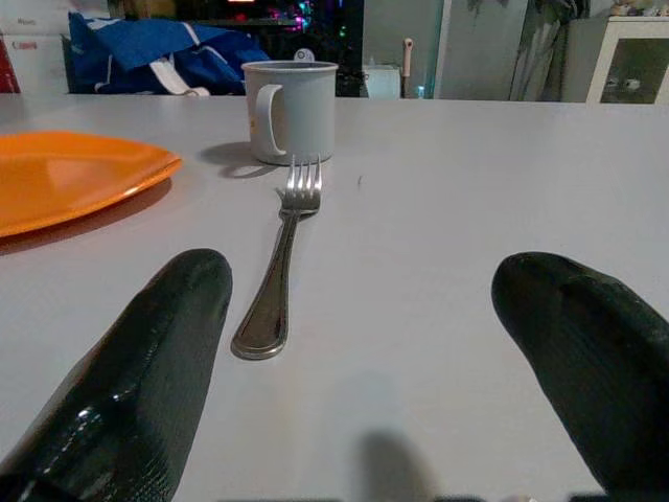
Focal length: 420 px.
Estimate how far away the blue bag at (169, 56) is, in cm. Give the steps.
Actual size ≈ 36.8 cm
Opposite edges: (72, 52), (264, 60)
Size in the image = √((264 − 72)² + (60 − 52)²) = 192 px
Distance from the camera = focal length × actual size ÷ size in the image = 420 × 36.8 ÷ 192 = 80.5 cm
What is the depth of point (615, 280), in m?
0.08
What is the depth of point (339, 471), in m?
0.12
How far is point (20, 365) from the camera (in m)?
0.16
